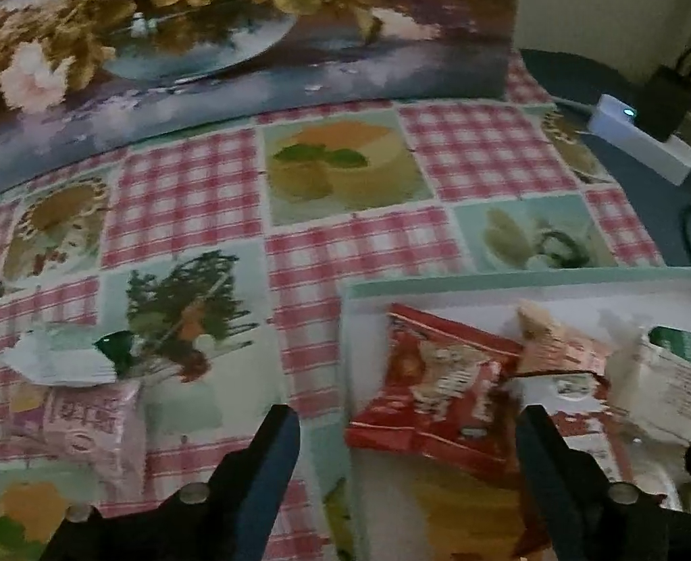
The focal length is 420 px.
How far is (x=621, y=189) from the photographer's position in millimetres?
293

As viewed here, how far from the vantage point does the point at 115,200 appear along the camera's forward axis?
11.43 inches

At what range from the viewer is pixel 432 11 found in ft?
0.963

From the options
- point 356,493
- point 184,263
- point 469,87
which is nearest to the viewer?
point 356,493

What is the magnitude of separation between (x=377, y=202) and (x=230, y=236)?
10.1 cm

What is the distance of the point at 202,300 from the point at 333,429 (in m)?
0.111

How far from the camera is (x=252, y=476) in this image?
0.276 feet

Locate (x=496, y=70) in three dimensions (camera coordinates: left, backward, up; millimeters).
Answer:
(-134, -336, 201)

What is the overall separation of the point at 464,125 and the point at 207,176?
0.216 meters

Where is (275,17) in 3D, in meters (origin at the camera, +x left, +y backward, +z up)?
(0.063, -0.281, 0.210)

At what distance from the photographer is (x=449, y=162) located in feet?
0.993

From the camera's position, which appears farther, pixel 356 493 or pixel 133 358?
pixel 133 358

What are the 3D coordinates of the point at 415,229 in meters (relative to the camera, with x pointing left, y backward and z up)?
(-0.045, -0.267, 0.033)

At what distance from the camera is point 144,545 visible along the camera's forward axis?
0.065 m

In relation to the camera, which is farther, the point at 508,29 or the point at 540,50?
the point at 540,50

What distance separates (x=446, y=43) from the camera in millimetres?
315

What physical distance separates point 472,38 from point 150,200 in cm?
30.0

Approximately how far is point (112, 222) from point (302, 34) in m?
0.208

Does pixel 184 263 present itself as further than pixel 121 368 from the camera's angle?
Yes

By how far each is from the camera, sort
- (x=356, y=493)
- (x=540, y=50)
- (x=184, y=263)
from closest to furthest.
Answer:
(x=356, y=493) < (x=184, y=263) < (x=540, y=50)

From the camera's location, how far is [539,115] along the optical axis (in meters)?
0.345

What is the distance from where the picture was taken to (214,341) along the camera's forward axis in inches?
8.98

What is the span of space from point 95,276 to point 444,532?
0.869ft
